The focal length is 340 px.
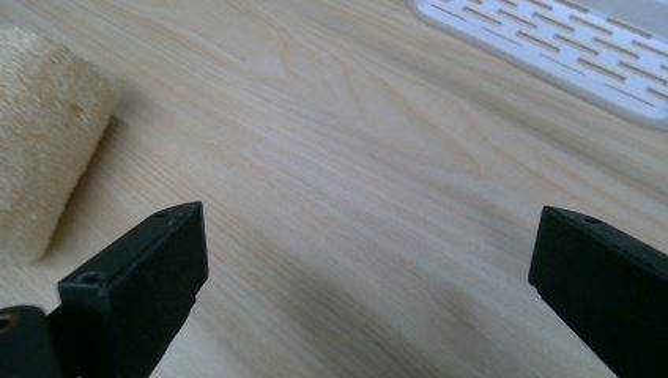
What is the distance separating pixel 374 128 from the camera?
15.7 centimetres

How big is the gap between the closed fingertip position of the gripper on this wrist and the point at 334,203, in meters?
0.030

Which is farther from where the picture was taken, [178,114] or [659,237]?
[178,114]

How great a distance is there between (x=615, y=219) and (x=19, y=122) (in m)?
0.223

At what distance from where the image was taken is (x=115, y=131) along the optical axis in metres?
0.163

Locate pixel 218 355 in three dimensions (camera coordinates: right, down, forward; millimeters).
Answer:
(-40, 58, 119)

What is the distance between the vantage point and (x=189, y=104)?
0.550 feet

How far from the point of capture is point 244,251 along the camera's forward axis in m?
0.134

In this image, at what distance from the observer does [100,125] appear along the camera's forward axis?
0.146 meters

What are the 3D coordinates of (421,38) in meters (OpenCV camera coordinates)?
(0.046, -0.079, 0.180)

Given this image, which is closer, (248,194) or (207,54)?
(248,194)

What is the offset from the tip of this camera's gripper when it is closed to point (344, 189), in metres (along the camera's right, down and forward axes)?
(-0.004, -0.006, 0.032)

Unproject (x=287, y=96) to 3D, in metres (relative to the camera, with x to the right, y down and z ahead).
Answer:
(-0.022, -0.045, 0.167)

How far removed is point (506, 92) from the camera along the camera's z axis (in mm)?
162

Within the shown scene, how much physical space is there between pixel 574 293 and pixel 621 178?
3.84 inches

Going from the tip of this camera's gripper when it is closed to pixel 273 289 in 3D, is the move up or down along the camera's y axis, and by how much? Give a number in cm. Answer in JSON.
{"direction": "down", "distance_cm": 3.1}

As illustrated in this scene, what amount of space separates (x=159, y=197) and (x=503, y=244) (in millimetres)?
141

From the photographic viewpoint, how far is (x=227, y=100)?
0.168 m

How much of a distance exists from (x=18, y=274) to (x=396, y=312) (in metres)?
0.148

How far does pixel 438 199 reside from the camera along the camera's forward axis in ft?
0.460

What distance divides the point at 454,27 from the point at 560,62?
2.12 inches

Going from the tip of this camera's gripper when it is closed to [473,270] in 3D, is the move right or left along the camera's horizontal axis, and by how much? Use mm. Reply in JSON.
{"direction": "right", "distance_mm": 43}

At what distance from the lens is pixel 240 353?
0.119 m

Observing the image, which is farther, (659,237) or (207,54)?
(207,54)
